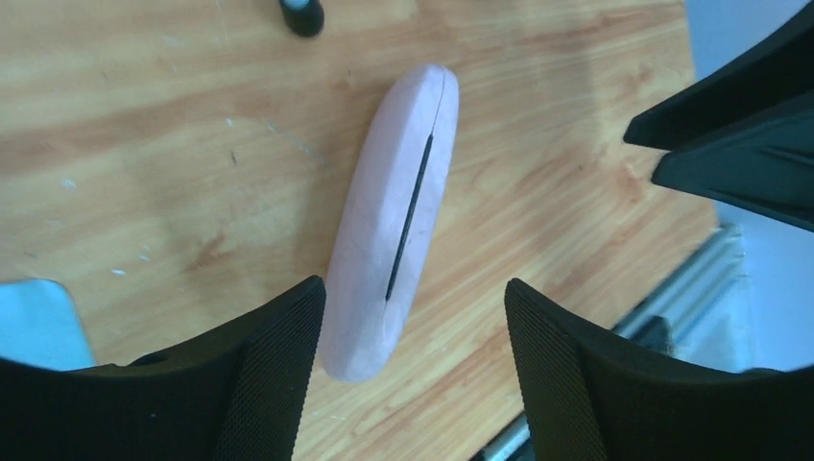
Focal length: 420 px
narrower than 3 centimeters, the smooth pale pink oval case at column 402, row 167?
No.
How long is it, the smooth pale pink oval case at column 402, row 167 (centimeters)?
Estimated 15.3 centimeters.
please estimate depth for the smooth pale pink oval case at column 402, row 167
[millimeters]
182 millimeters from the camera.
